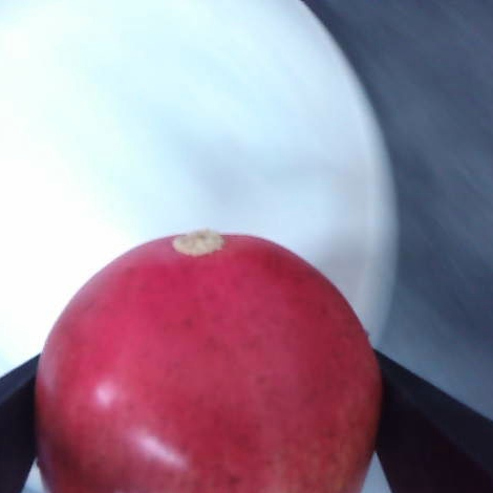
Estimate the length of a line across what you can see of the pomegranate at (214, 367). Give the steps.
Real size ≈ 7.0 cm
Edge pixels: (38, 367), (378, 367)
Apparent size = 378 - 38 = 340 px
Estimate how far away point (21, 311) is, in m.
0.203
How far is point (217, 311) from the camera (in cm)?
8.5
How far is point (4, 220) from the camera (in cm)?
20.0
